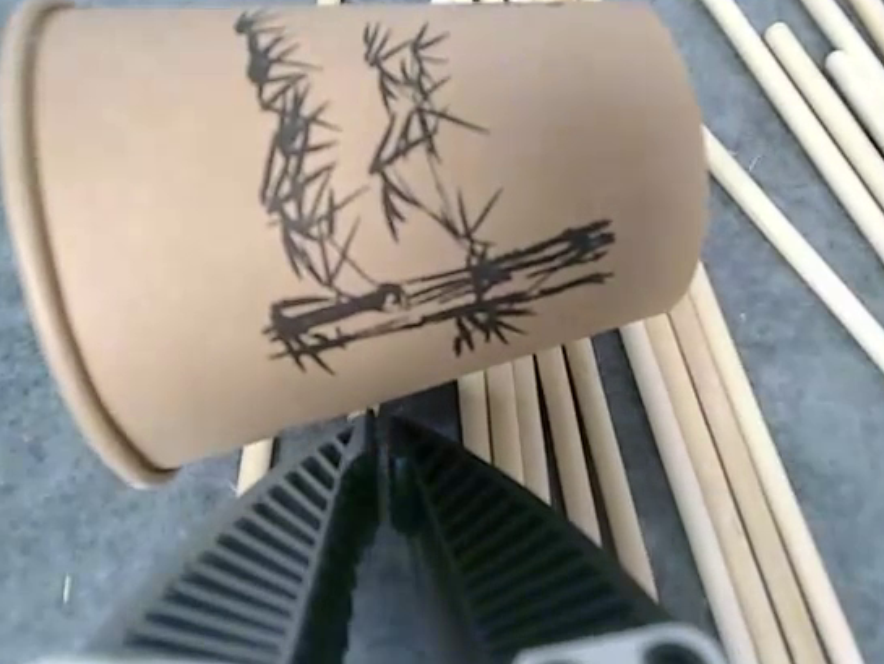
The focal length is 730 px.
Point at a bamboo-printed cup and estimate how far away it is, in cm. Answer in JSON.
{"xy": [357, 216], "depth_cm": 7.6}
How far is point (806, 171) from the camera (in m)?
0.174
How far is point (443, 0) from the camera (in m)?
0.176
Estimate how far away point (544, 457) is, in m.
0.151
